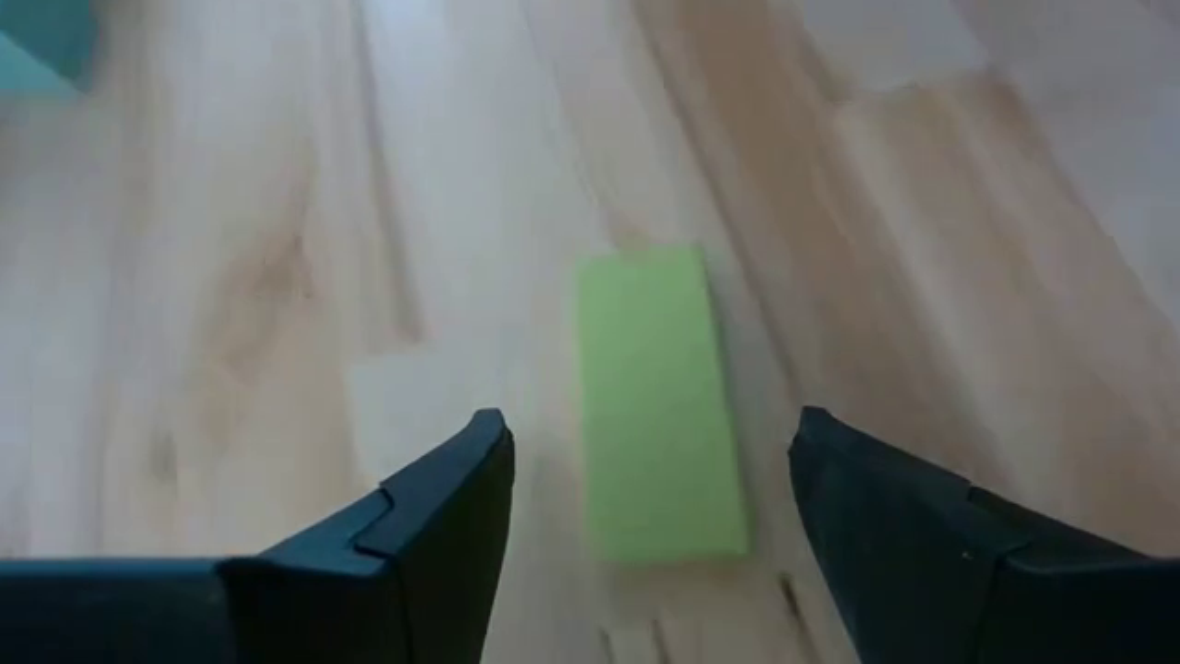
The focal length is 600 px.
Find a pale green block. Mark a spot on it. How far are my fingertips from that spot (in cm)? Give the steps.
Where the fingertips would meet: at (650, 442), depth: about 11.0 cm
Pale green block: at (666, 504), depth: about 12.3 cm
Ahead = object depth - fingertip depth = 12.3 - 11.0 = 1.3 cm
Right of the fingertips: about 0.5 cm
Down from the fingertips: about 1.5 cm
Straight-line distance = sqrt(ahead^2 + right^2 + down^2) = sqrt(1.3^2 + 0.5^2 + 1.5^2) = 2.0 cm
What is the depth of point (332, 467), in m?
0.134
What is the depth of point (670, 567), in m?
0.120
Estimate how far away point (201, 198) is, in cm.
16.4
